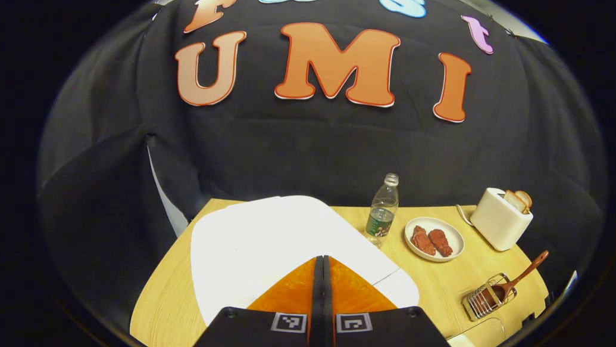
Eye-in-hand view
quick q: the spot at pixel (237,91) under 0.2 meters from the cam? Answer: No.
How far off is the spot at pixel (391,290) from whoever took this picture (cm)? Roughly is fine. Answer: ~14 centimeters.
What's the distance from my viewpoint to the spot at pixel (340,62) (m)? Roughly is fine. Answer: ~0.45 meters.
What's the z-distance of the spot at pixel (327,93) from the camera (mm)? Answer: ~504 millimeters.
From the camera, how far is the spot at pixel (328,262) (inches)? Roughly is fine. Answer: ~5 inches.
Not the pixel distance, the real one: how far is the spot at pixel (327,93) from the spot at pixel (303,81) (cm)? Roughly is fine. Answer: ~8 centimeters.
